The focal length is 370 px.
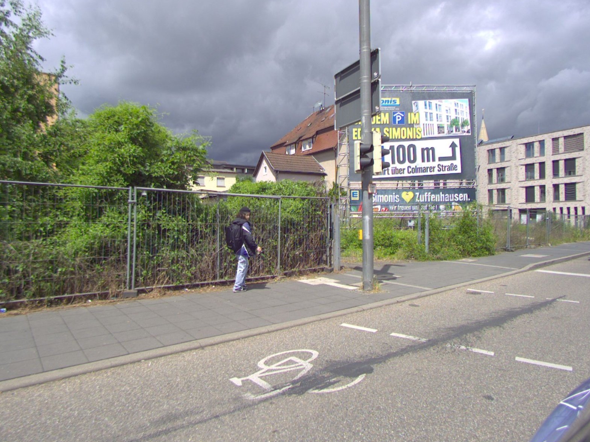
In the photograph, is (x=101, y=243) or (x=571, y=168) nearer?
(x=101, y=243)

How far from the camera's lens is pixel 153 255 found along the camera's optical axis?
7397 millimetres

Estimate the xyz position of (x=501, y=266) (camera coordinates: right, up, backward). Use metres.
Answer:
(6.17, -1.32, -11.64)

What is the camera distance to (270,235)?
8954 millimetres

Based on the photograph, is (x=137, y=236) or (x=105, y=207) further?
(x=105, y=207)

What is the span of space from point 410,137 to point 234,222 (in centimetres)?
1266

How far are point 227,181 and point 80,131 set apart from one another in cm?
4492

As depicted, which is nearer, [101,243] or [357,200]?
[101,243]

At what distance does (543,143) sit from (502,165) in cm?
653

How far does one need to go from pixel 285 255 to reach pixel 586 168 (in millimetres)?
61028

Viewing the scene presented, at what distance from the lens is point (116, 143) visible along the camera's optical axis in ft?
23.8

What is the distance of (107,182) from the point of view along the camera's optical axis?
722 cm

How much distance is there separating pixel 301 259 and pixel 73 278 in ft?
17.4

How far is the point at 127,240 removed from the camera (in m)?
6.86

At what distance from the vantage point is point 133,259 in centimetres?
677

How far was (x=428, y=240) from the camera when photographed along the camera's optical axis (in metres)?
13.9

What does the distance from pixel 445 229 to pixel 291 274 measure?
1083 cm

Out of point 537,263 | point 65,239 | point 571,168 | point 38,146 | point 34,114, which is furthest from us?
point 571,168

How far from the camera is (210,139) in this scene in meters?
8.04

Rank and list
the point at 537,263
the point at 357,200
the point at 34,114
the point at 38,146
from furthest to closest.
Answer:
the point at 357,200 > the point at 537,263 > the point at 38,146 > the point at 34,114

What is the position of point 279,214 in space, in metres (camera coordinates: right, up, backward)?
(-0.37, 0.15, -9.00)

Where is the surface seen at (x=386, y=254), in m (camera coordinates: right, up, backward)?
(3.35, -1.21, -14.10)

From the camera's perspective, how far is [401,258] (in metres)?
13.4
